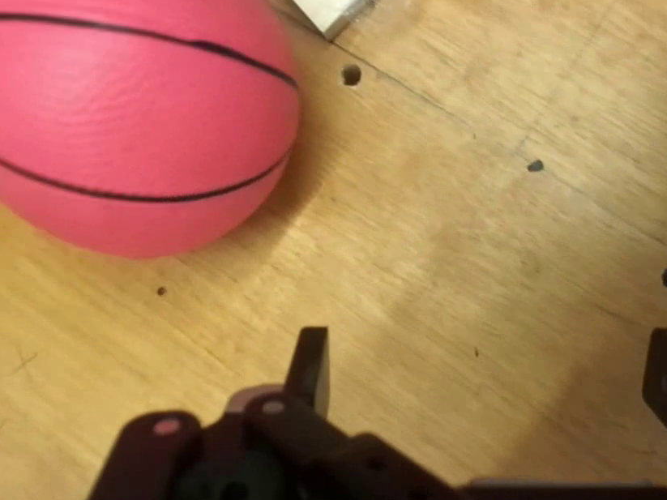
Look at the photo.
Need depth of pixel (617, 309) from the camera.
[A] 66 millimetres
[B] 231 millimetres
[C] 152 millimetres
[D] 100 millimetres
[B]
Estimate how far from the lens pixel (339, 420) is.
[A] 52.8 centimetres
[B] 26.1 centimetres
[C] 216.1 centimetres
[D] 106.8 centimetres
[B]
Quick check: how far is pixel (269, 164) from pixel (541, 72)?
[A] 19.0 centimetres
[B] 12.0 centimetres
[B]
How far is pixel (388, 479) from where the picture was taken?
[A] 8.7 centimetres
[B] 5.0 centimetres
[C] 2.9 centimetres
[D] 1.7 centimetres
[A]
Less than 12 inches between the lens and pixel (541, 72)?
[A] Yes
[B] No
[A]
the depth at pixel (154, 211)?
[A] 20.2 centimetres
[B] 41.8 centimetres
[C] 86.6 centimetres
[A]
